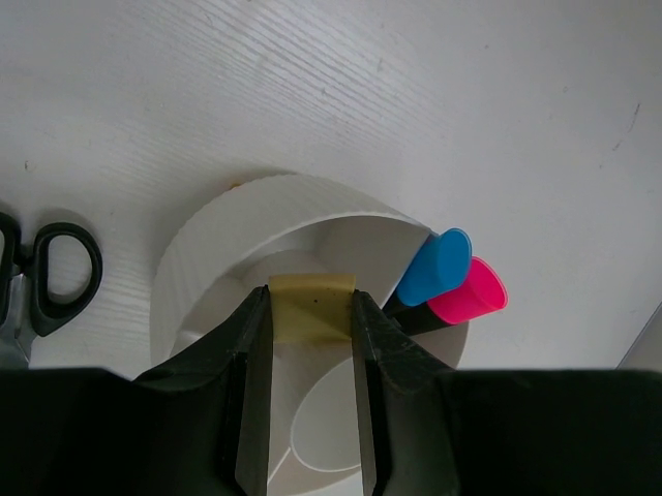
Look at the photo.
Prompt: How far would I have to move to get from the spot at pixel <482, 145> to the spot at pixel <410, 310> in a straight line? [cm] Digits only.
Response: 15.3

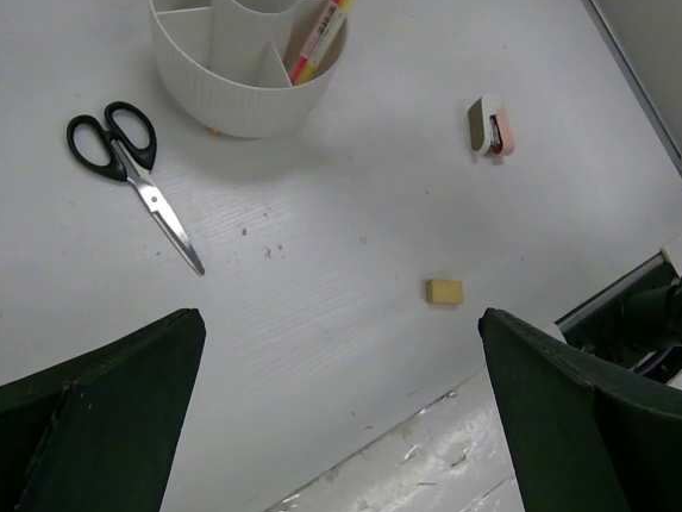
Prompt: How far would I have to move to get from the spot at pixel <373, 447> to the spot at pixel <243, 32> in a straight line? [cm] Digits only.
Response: 33.7

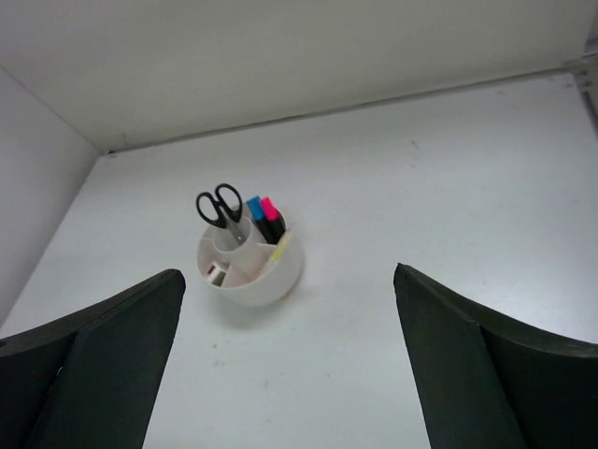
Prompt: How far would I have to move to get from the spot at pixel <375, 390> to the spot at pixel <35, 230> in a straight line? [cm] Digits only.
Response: 86.0

